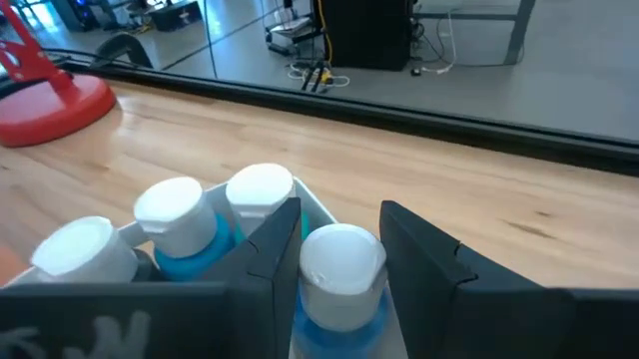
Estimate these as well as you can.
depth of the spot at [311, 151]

Around 31.5 cm.

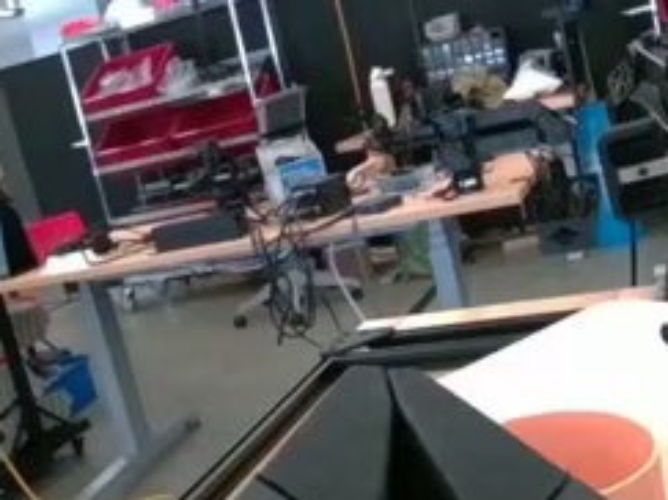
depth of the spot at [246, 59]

Around 484.6 cm.

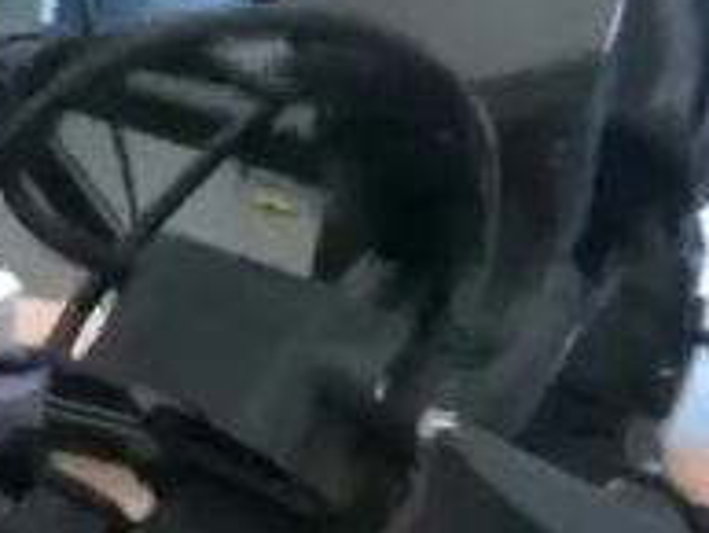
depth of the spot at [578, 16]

Around 24.2 cm.

